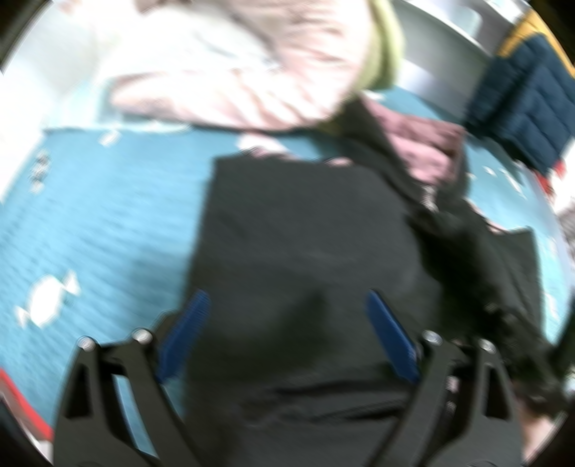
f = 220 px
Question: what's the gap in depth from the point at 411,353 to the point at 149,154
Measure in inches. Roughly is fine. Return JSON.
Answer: {"answer_in": 12}

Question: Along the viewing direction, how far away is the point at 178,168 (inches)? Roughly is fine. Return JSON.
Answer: {"answer_in": 15}

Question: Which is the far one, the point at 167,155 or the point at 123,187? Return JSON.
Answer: {"answer": "point at 167,155"}

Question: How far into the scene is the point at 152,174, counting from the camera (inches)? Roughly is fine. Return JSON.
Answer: {"answer_in": 14}

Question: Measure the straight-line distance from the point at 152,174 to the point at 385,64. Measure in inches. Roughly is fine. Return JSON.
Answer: {"answer_in": 24}

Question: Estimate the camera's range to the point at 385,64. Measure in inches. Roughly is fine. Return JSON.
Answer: {"answer_in": 16}

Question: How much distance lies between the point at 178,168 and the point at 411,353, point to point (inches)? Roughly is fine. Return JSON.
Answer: {"answer_in": 17}

